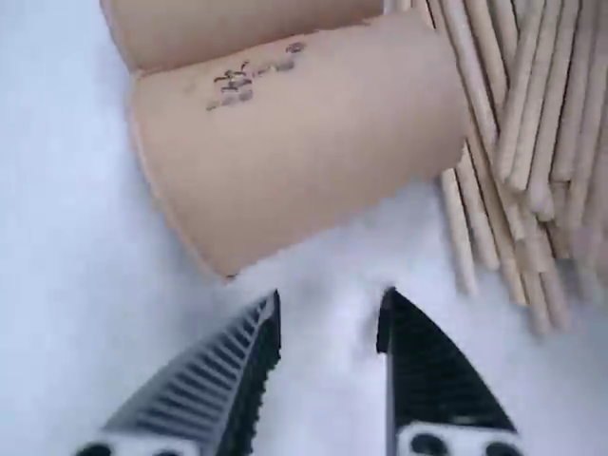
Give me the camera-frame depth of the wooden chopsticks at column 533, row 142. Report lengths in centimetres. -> 12.6 cm
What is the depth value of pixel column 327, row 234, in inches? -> 6.1 in
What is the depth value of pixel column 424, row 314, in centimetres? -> 12.0 cm
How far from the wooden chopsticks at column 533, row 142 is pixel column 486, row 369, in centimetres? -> 7.1 cm
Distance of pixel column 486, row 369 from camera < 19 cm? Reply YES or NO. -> YES
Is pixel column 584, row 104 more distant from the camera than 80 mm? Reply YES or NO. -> YES
